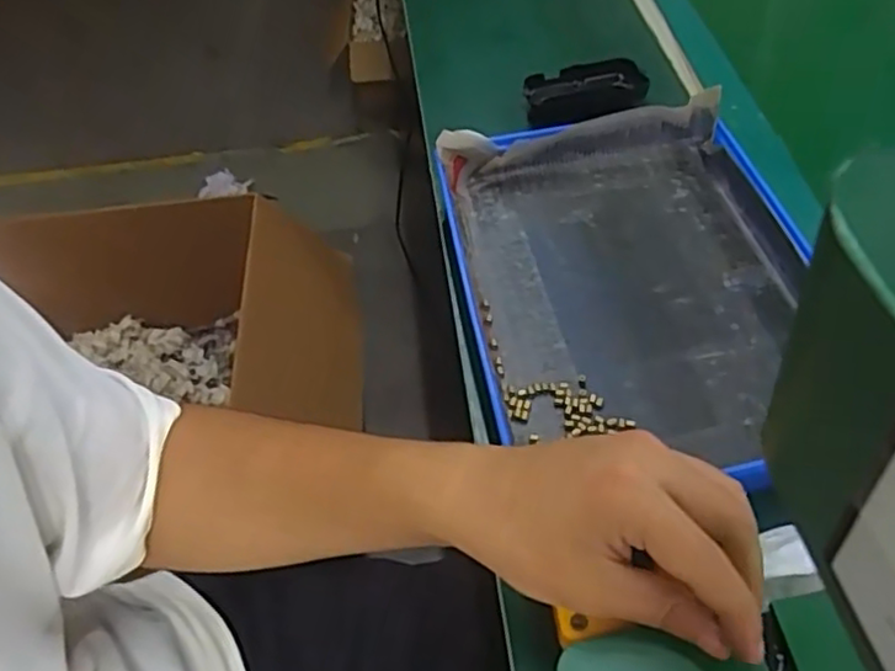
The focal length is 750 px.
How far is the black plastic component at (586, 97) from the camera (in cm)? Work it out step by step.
Endpoints: (527, 107), (649, 78)
Physical size: about 11.5 cm
Apparent size = sqrt((649 - 527)^2 + (107 - 78)^2) = 125 px
Distance = focal length * physical size / apparent size = 750 * 11.5 / 125 = 69.0 cm
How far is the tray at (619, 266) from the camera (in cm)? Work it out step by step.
Endpoints: (716, 87), (718, 465)
Physical size: about 25.9 cm
Apparent size = sqrt((718 - 716)^2 + (465 - 87)^2) = 378 px
Distance = focal length * physical size / apparent size = 750 * 25.9 / 378 = 51.4 cm
